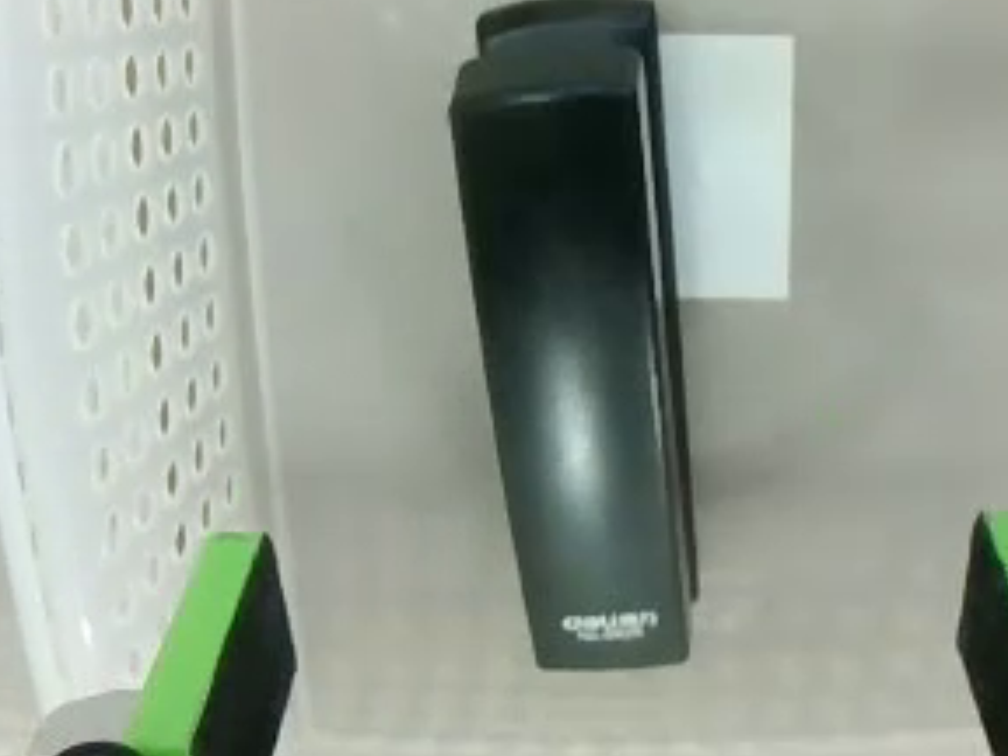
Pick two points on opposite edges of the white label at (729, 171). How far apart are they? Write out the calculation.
True size ≈ 5.0 cm
Endpoints: (729, 36), (729, 299)
Size in the image = 299 - 36 = 263 px
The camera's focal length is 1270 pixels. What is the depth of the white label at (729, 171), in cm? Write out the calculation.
Depth = focal length × true size / size in the image = 1270 × 5.0 / 263 = 24.1 cm
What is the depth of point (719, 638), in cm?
25.4
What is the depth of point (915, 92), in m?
0.233
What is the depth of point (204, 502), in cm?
22.9
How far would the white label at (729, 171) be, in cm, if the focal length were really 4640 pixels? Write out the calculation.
Depth = focal length × true size / size in the image = 4640 × 5.0 / 263 = 88.2 cm
